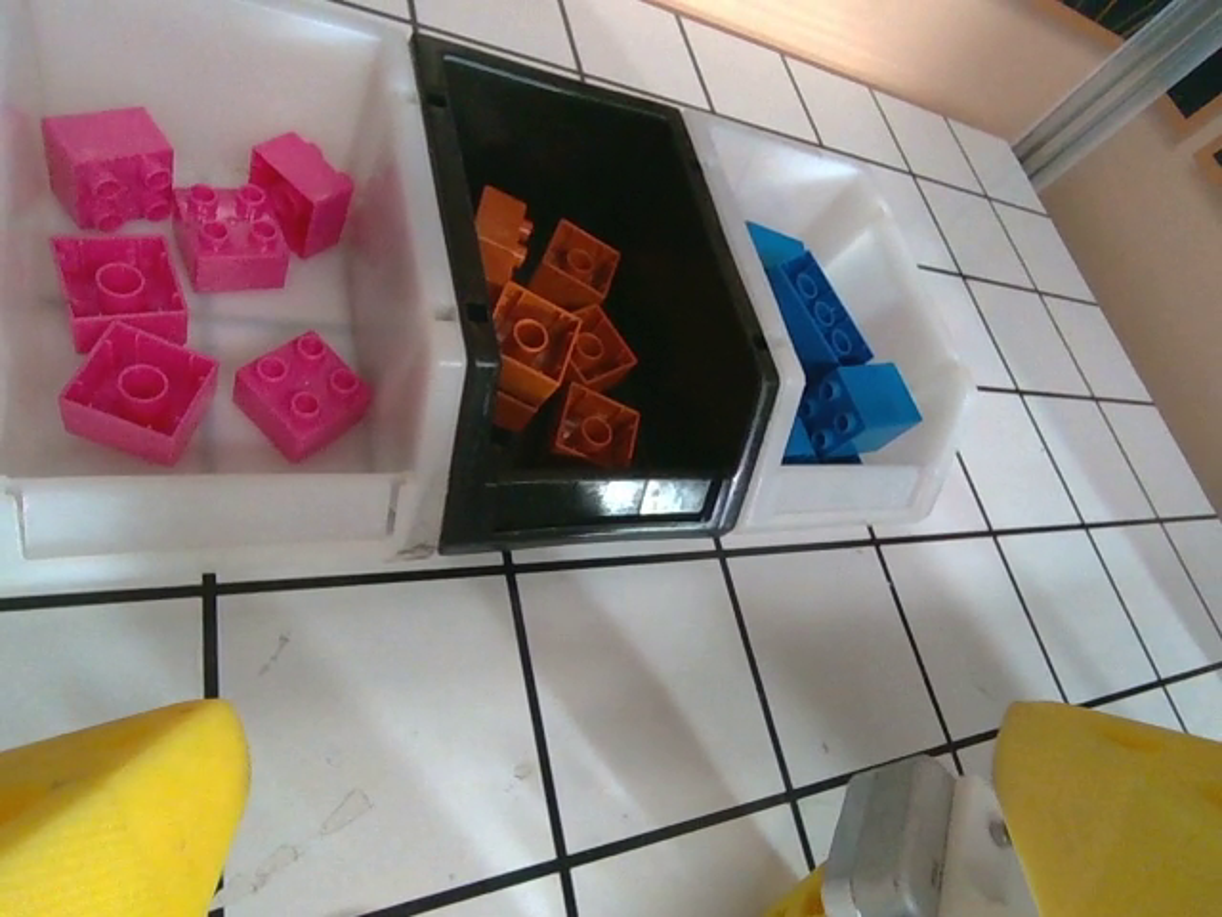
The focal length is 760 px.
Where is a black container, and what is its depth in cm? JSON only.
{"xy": [596, 157], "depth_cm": 32.9}
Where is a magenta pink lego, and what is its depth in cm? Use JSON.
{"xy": [107, 157], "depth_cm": 24.2}
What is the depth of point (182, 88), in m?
0.26
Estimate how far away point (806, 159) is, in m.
0.37
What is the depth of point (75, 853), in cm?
6.6
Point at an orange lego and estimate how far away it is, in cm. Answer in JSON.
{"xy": [575, 272], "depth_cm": 33.6}
